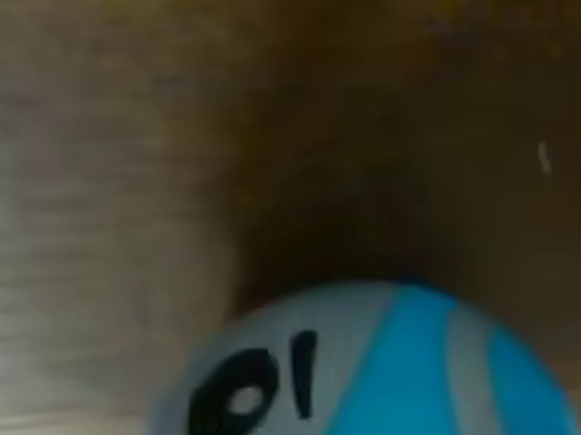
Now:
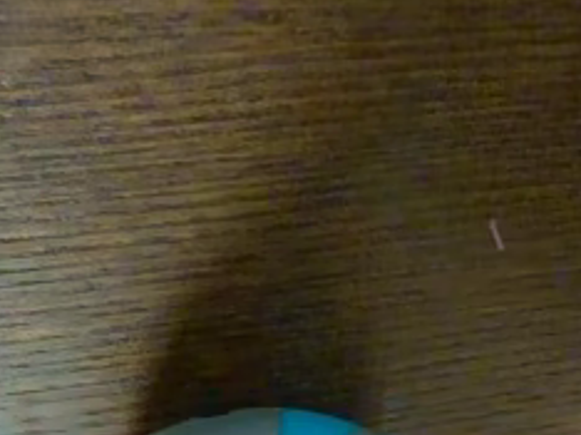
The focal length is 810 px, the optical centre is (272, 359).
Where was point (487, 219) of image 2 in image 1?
[542, 135]
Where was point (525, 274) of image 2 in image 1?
[574, 186]
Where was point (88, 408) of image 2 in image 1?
[193, 299]
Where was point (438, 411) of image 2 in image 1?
[494, 312]
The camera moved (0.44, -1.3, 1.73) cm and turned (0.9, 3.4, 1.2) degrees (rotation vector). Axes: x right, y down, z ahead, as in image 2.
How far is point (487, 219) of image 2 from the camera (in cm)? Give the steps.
In image 1: (542, 135)
Lens distortion: small
With the camera's turn undone = (542, 135) rotated by (-0.9, -3.4, -1.2) degrees = (484, 147)
Disparity in y = 147 − 219 = -72 px
Pixels from centre = 147 − 359 = -212 px
Depth = (focal length × move down − pixels from centre × move ahead) / disparity = (810 × (-1.3) − (-212) × 1.73) / (-72) = (-1053 − (-366.76)) / (-72) = -686.24 / (-72) = 9.5 cm
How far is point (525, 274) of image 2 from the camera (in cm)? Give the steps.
In image 1: (574, 186)
Lens distortion: small
With the camera's turn undone = (574, 186) rotated by (-0.9, -3.4, -1.2) degrees = (516, 197)
Disparity in y = 197 − 274 = -77 px
Pixels from centre = 197 − 359 = -162 px
Depth = (focal length × move down − pixels from centre × move ahead) / disparity = (810 × (-1.3) − (-162) × 1.73) / (-77) = (-1053 − (-280.26)) / (-77) = -772.74 / (-77) = 10.0 cm
